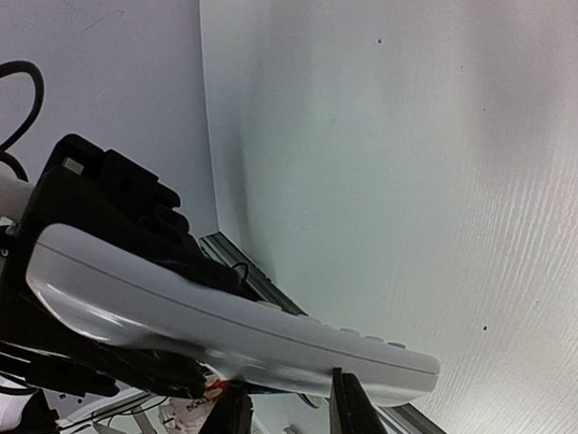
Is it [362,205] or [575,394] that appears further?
[362,205]

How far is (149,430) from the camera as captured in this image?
742 mm

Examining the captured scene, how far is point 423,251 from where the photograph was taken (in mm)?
271

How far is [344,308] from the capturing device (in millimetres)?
388

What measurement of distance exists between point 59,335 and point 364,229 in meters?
0.273

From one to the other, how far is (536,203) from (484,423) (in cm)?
20.4

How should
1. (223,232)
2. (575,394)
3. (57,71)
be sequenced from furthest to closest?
(223,232) > (57,71) > (575,394)

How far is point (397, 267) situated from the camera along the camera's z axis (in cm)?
30.0

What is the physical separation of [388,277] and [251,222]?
0.255 metres

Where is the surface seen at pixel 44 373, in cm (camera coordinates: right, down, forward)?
(-9.6, 6.2, 11.6)

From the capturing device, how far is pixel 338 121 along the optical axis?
1.006 feet

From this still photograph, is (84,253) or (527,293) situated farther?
(527,293)

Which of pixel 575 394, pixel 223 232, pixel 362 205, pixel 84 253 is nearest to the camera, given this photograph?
pixel 84 253

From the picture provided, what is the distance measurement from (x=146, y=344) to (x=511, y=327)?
240 millimetres

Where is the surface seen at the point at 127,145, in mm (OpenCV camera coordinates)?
(-249, -108, 526)

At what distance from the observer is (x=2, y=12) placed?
0.337 meters

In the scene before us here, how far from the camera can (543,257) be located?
0.187 meters

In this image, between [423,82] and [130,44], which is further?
[130,44]

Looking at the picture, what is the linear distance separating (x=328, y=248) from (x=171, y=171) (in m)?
0.331

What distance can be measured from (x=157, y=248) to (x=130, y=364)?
0.027 m

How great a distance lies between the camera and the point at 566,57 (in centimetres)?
14.0

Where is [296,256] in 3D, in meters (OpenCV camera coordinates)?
(0.009, 0.048, 0.442)

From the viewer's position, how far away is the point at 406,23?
215 mm
